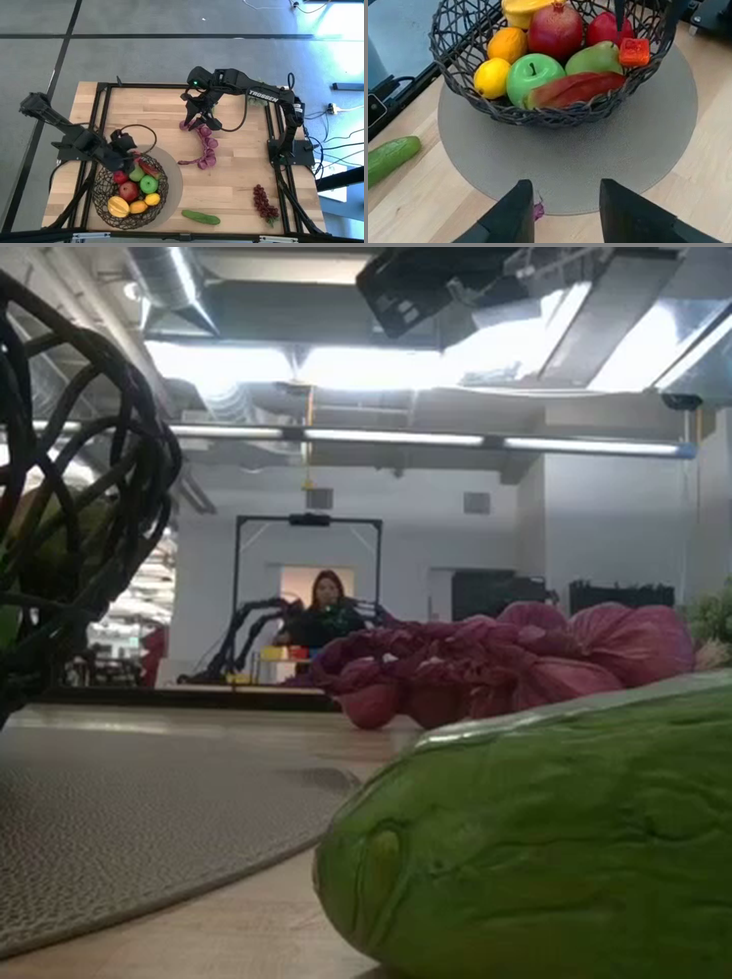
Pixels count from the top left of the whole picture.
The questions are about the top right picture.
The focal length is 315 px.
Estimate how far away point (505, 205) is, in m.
0.084
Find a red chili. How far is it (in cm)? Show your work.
Pixel: (568, 92)
Edges: (532, 101), (622, 76)
Size in the image = √((622 − 532)² + (101 − 76)²) = 93 px
True size ≈ 11.1 cm
Depth = focal length × true size / size in the image = 315 × 11.1 / 93 = 37.6 cm
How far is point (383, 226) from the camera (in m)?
0.405
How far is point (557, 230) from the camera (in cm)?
37.3
